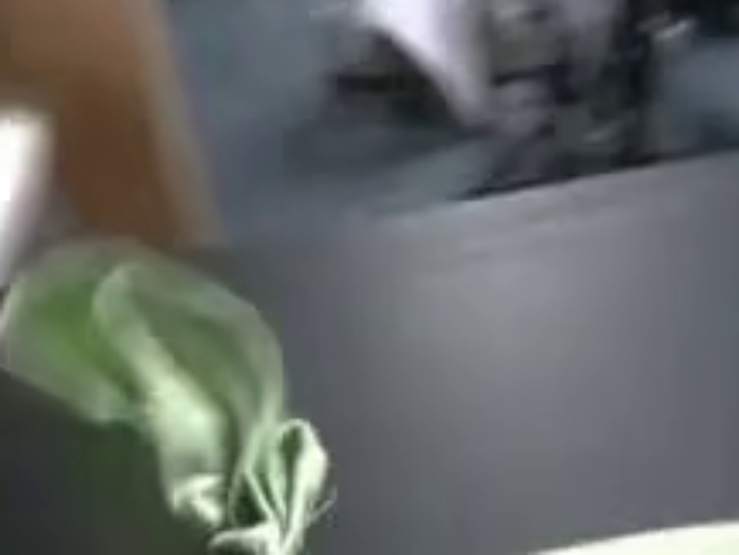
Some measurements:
Determine whether the point at (706, 396) is positioned farther from the camera than the point at (124, 233).
A: Yes
B: No
Answer:
B
What's the depth of the point at (468, 543) in this frame?
A: 19.8 centimetres
B: 38.0 centimetres
C: 10.3 centimetres
Answer:
B
How far does the camera sit from the point at (219, 1)?
A: 146.0 centimetres
B: 583.1 centimetres
C: 1165.4 centimetres
D: 291.8 centimetres
Answer:
B
Distance of the point at (468, 543) relative to the point at (219, 1)?
A: 572.0 centimetres
B: 1016.9 centimetres
Answer:
A
Pick the nearer of the point at (195, 127) and the point at (461, 498).
A: the point at (461, 498)
B: the point at (195, 127)
Answer:
A
From this vantage point, how far off is the point at (45, 478)?
A: 44.5 centimetres
B: 99.1 centimetres
C: 66.4 centimetres
D: 147.8 centimetres
Answer:
A
